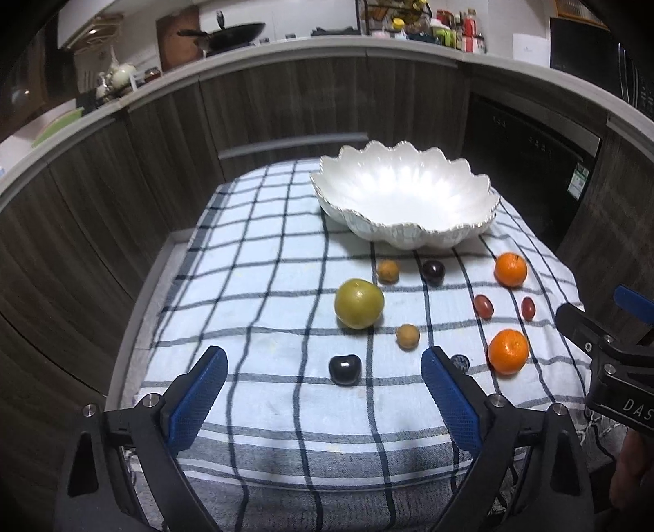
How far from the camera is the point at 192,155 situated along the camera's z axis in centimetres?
81.5

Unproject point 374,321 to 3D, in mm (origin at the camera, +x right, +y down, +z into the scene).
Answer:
(46, 39, 228)

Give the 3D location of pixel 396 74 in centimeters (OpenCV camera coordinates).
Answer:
(25.4, -72.3, 63.7)

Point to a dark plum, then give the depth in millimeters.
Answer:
[344, 369], 198 millimeters

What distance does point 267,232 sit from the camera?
361mm

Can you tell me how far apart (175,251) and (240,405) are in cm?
114.9

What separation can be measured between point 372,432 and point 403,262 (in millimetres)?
206

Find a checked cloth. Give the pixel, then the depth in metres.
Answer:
[266,286], 0.292 metres

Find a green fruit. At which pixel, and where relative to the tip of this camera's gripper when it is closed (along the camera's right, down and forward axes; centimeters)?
(359, 304), offset (3.1, -1.2, 9.0)

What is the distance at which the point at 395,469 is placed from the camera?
0.152 m

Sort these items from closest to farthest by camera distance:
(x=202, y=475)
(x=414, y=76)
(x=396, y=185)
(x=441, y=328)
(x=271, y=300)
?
(x=202, y=475) → (x=441, y=328) → (x=271, y=300) → (x=396, y=185) → (x=414, y=76)

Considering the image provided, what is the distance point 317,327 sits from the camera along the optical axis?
0.824ft

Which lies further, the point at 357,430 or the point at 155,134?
the point at 155,134

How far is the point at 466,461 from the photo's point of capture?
0.145m

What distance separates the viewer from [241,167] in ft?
2.918

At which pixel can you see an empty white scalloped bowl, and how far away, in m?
(408, 196), 0.399 m

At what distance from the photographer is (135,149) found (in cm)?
72.7

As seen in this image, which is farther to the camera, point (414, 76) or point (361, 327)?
point (414, 76)

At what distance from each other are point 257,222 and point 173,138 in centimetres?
76.6

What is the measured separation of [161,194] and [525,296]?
1271mm

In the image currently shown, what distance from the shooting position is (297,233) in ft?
1.167
